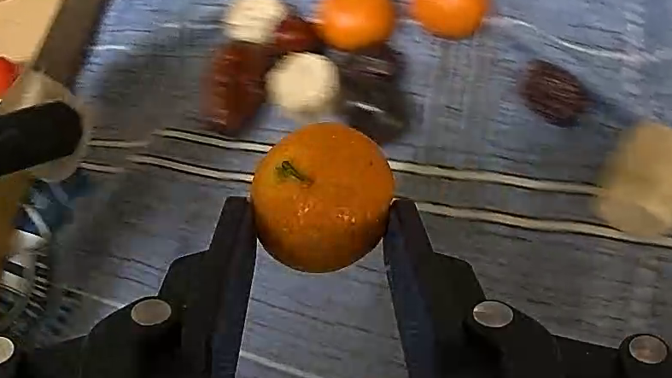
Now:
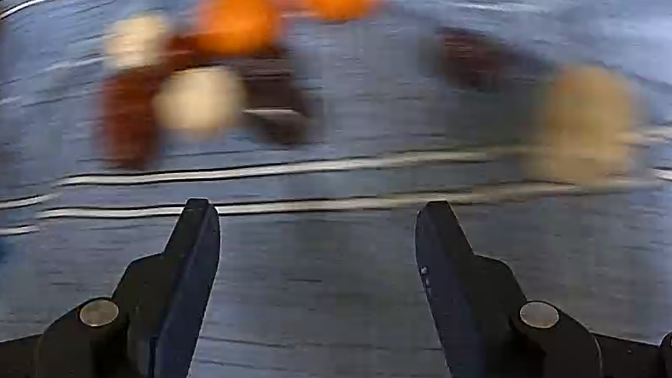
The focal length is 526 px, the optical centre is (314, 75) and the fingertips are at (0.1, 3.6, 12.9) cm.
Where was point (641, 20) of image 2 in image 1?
out of view
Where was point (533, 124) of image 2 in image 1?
[600, 168]
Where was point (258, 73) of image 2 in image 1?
[362, 69]
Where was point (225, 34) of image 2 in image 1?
[340, 27]
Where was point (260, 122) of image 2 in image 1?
[354, 115]
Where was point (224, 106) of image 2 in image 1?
[324, 93]
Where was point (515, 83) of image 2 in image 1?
[593, 126]
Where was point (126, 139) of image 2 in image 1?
[228, 106]
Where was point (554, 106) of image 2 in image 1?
[624, 155]
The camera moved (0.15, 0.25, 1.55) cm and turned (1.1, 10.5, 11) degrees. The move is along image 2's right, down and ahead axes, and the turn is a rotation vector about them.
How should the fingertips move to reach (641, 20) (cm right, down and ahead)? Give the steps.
Same point in image 1: out of view, so can't triangulate
Depth ≈ 16.6 cm
Right of the camera ≈ 12.1 cm
Down from the camera ≈ -2.0 cm
From the fingertips = (right, down, depth) - fingertips = (12.1, -2.0, 16.6) - (0.1, 3.6, 12.9) = (12.0, -5.6, 3.7) cm
If I closed now, would that point be between the fingertips? no
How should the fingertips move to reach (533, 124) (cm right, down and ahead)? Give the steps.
Same point in image 1: (600, 168)
Lens distortion: too large to triangulate
Depth ≈ 16.9 cm
Right of the camera ≈ 7.5 cm
Down from the camera ≈ 1.7 cm
From the fingertips = (right, down, depth) - fingertips = (7.5, 1.7, 16.9) - (0.1, 3.6, 12.9) = (7.4, -1.9, 4.0) cm
If I closed now, would that point be between the fingertips? no
